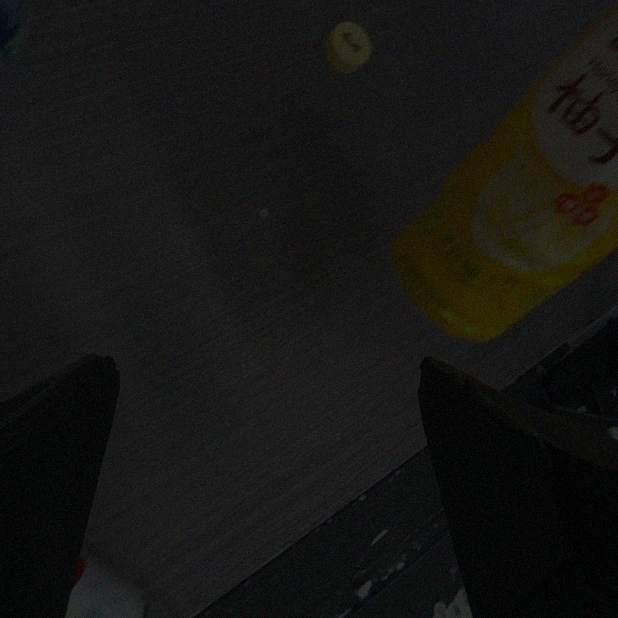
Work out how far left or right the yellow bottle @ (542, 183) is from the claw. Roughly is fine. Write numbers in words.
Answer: Right ninety-seven millimetres.
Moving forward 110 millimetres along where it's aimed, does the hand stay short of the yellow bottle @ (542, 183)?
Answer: No.
